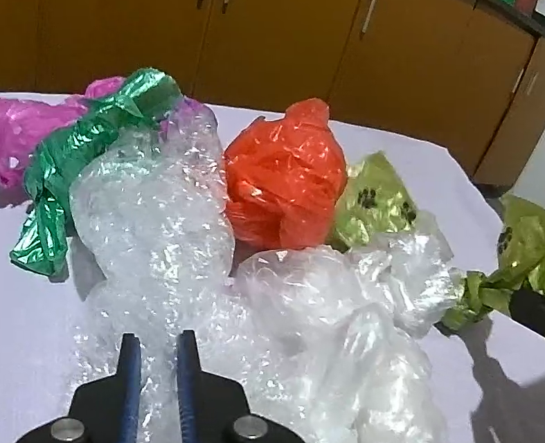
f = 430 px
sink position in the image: not in frame
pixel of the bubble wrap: (x=155, y=212)
